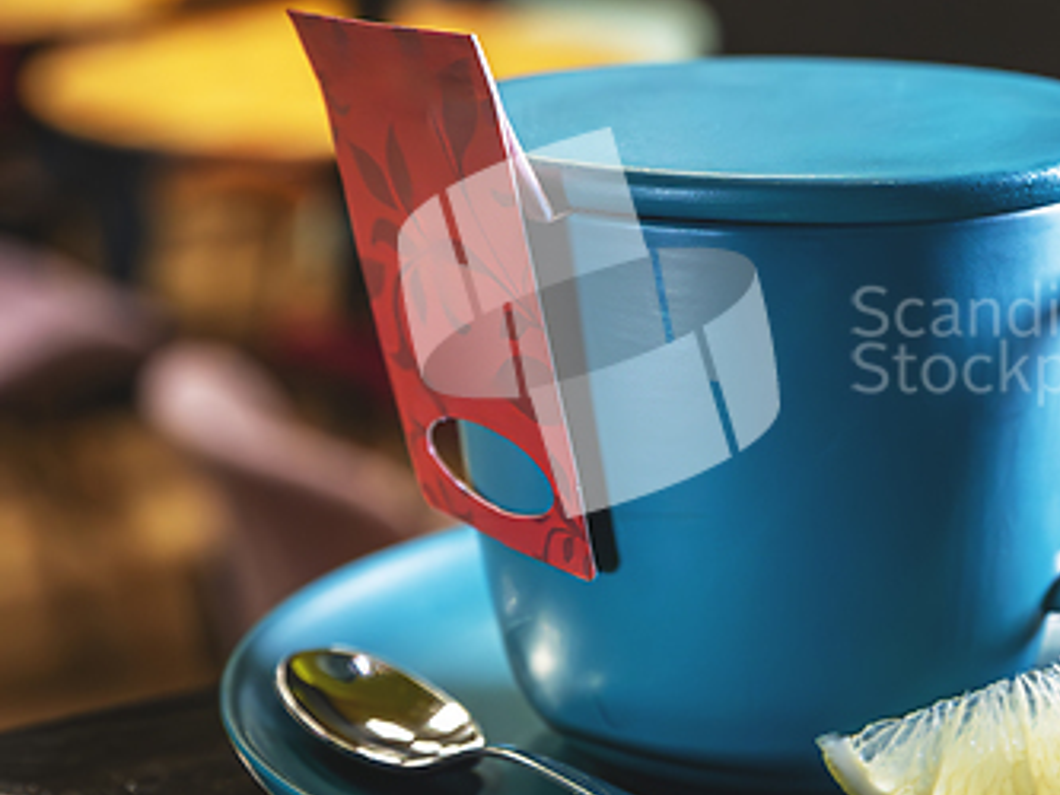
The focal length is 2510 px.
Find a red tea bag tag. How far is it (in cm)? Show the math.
Position in the image: (450, 265)
Endpoints: (380, 23), (539, 558)
Size in the image = √((539 − 380)² + (558 − 23)²) = 558 px
Real size ≈ 7.8 cm
Depth = focal length × real size / size in the image = 2510 × 7.8 / 558 = 35.1 cm
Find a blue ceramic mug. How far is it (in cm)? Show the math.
Position in the image: (867, 408)
Endpoints: (644, 771), (1052, 84)
Size in the image = √((1052 − 644)² + (771 − 84)²) = 799 px
Real size ≈ 11.2 cm
Depth = focal length × real size / size in the image = 2510 × 11.2 / 799 = 35.2 cm
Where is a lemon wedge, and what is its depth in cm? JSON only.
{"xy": [1032, 752], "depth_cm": 34.1}
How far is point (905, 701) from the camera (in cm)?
36.0
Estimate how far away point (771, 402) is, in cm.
34.1
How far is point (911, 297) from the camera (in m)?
0.338
